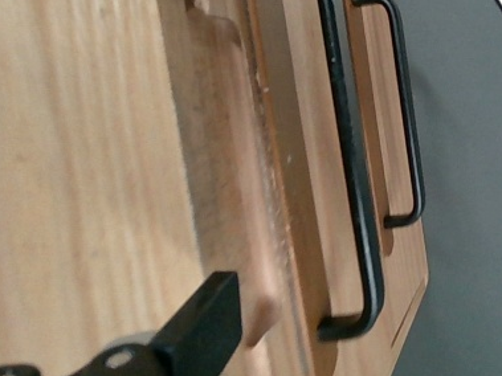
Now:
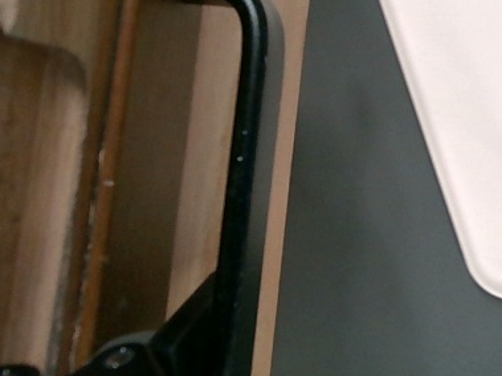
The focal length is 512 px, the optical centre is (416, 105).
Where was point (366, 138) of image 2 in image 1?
[470, 50]
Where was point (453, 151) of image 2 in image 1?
out of view
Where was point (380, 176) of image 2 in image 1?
[490, 78]
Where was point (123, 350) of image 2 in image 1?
on the gripper
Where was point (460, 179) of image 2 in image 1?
out of view
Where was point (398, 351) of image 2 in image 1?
out of view
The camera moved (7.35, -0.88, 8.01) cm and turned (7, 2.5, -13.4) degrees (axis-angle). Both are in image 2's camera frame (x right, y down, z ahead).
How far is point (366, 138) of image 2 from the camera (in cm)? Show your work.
Match in image 1: (470, 50)
Lens distortion: small
With the camera's turn undone = (470, 50) rotated by (-7, -2.5, 13.4) degrees = (451, 124)
Parallax in x = 451 - 366 = 85 px
Pixels from centre = 451 - 416 = 35 px
Depth = (focal length × move right - pixels from centre × move ahead) / parallax = (512 × 7.35 - 35 × 8.01) / 85 = (3763.2 - 280.35) / 85 = 3482.85 / 85 = 41.0 cm
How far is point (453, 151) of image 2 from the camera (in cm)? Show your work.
Match in image 1: out of view, so can't triangulate
Depth ≈ 39.0 cm
